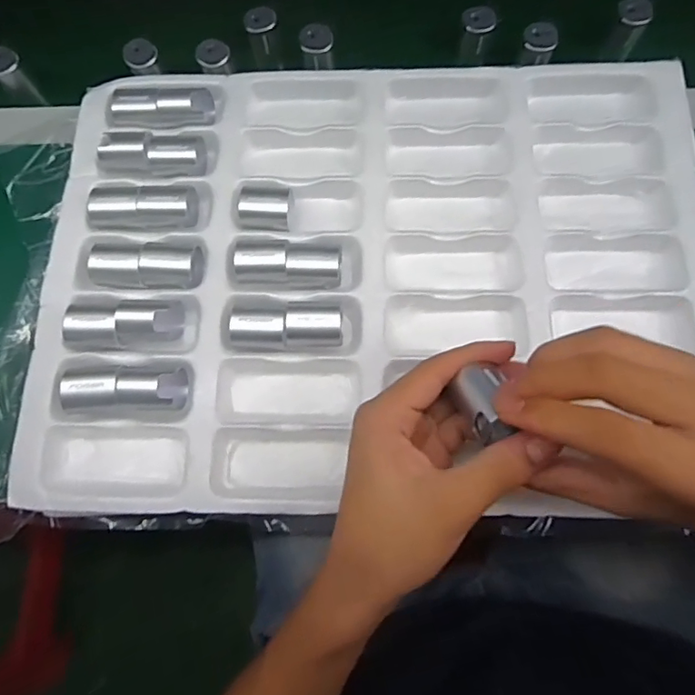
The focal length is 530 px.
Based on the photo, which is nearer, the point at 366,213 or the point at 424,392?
the point at 424,392

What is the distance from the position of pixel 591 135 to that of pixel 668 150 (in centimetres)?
5.3

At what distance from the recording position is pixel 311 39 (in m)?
0.435

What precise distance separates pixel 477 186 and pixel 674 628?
39.3 cm

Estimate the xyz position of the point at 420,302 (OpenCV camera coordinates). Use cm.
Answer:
(5.0, -3.2, 36.6)

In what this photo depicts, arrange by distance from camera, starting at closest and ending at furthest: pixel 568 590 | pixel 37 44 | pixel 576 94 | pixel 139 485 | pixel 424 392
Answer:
pixel 424 392 → pixel 139 485 → pixel 576 94 → pixel 568 590 → pixel 37 44

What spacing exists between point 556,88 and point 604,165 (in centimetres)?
7.0

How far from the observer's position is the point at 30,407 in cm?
34.9

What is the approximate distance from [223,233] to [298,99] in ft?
0.430

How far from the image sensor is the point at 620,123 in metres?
0.382

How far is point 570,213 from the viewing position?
391 millimetres

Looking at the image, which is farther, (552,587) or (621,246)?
(552,587)

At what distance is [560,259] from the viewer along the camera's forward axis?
1.246 ft

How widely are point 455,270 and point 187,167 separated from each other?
21.0 centimetres

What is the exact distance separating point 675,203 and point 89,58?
61.4 centimetres

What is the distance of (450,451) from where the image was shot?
1.008 ft

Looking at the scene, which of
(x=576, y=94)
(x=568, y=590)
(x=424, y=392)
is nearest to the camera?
(x=424, y=392)

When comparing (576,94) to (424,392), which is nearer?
(424,392)

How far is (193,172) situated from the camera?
1.246ft

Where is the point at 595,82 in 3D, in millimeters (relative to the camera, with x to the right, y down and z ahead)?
(188, -201, 380)

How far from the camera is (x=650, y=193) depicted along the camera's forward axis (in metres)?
0.369

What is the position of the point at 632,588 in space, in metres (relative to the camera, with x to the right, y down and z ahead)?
(0.241, 0.200, 0.476)

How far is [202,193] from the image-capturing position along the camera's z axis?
0.384 metres
